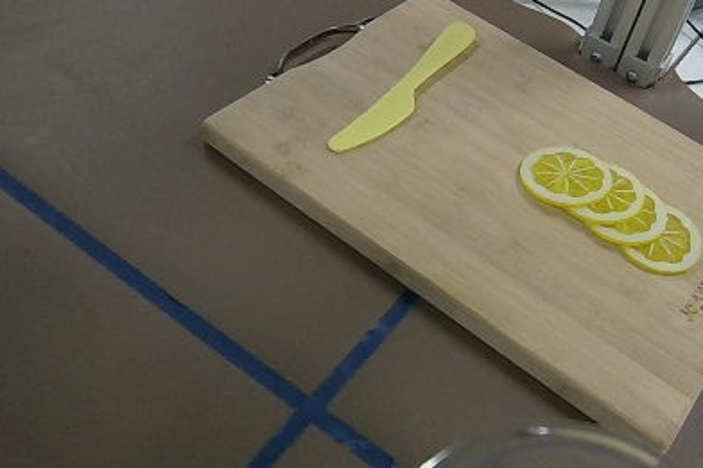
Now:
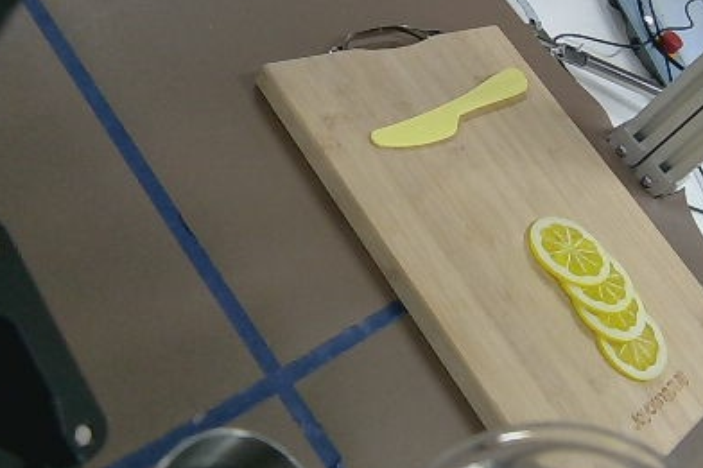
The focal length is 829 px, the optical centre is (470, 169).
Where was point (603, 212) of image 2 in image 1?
[592, 124]
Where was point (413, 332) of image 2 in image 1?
[432, 313]
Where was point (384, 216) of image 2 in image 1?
[365, 215]
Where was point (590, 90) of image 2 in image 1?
[562, 9]
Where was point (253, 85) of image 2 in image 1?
[202, 143]
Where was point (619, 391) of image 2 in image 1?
[660, 291]
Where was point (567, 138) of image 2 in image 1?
[533, 68]
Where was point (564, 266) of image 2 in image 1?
[563, 192]
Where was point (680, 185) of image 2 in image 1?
[666, 66]
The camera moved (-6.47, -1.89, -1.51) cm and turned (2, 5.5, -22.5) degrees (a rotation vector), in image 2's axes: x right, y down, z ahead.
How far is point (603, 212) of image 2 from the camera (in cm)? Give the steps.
Match in image 1: (592, 124)
Lens distortion: small
Without the rotation = (592, 124) rotated by (-2, -5.5, 22.5) degrees = (516, 187)
Parallax in x = 516 - 603 = -87 px
Pixels from centre = 516 - 470 = 46 px
Depth = (focal length · move right - pixels from centre · move ahead) / parallax = (829 · (-6.47) - 46 · (-1.51)) / (-87) = (-5363.63 - (-69.46)) / (-87) = -5294.17 / (-87) = 60.9 cm
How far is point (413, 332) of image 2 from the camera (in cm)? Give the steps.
Match in image 1: (432, 313)
Lens distortion: small
Without the rotation = (432, 313) rotated by (-2, -5.5, 22.5) degrees = (294, 303)
Parallax in x = 294 - 413 = -119 px
Pixels from centre = 294 - 470 = -176 px
Depth = (focal length · move right - pixels from centre · move ahead) / parallax = (829 · (-6.47) - (-176) · (-1.51)) / (-119) = (-5363.63 - 265.76) / (-119) = -5629.39 / (-119) = 47.3 cm
